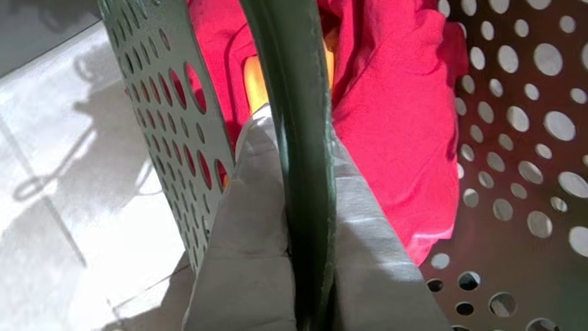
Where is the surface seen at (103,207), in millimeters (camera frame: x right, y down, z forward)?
(-319, 70, 696)

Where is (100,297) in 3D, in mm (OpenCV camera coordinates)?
(-324, 219, 697)

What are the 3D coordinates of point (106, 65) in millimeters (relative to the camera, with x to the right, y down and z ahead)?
(-315, -168, 692)

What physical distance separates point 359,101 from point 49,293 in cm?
65.3

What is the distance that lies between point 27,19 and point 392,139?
50.7 cm

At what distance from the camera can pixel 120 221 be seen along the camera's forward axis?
70.5 cm

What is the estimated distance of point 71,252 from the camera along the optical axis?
0.68 meters

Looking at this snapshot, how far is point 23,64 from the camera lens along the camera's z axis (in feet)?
2.13

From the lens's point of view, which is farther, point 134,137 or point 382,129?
point 134,137

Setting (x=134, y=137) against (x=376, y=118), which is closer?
(x=376, y=118)

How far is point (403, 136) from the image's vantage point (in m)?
0.27

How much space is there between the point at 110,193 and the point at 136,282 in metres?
0.16

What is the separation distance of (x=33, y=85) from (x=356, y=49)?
24.06 inches

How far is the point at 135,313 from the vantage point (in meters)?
0.71

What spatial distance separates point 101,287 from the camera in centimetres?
69.7

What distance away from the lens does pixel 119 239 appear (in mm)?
705

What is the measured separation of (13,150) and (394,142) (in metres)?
0.64

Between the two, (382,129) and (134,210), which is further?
(134,210)

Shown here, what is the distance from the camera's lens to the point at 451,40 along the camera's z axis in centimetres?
27.2

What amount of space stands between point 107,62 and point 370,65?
0.58 metres

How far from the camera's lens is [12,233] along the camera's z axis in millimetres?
655
